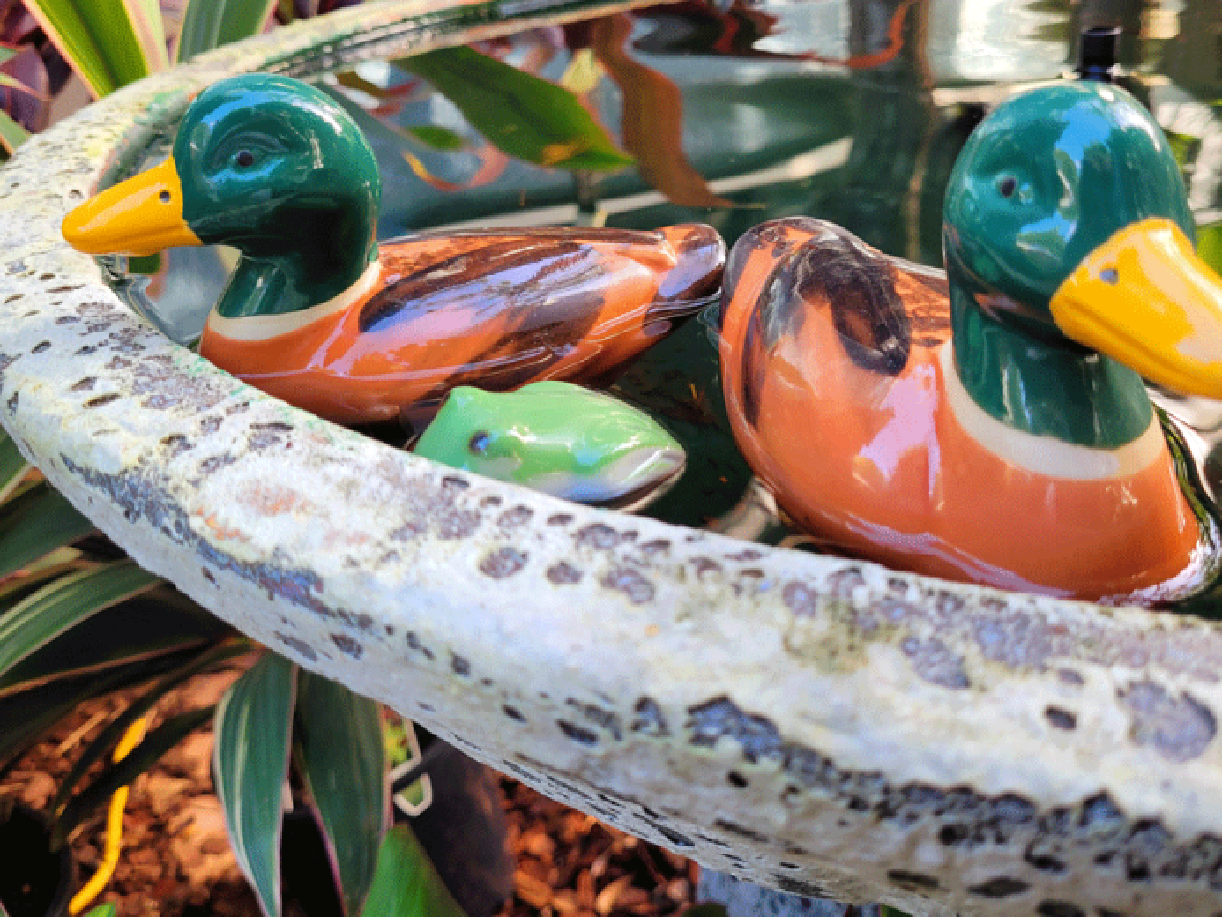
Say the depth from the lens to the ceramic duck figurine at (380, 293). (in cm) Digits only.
47.3
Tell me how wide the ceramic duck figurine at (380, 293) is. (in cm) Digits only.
9.4
